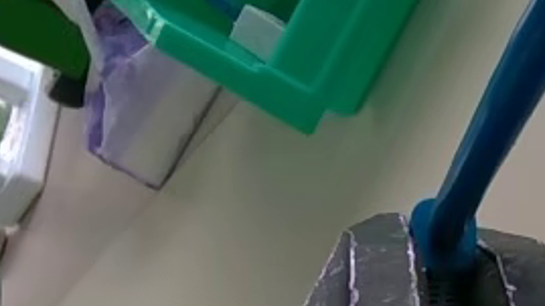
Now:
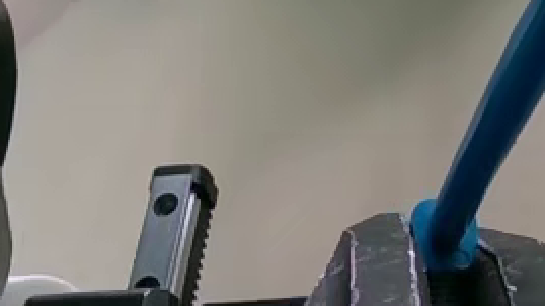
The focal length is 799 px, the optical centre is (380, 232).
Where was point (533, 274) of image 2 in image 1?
on the gripper
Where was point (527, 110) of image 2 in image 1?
on the gripper
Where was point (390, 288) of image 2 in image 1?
on the gripper
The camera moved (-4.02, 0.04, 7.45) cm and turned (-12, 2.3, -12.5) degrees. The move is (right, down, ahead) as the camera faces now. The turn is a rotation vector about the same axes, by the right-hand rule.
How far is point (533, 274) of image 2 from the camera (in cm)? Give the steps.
Match in image 1: it moves with the camera, so can't triangulate
Depth ≈ 8.2 cm
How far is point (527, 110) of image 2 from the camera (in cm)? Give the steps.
Match in image 1: it moves with the camera, so can't triangulate
Depth ≈ 7.2 cm
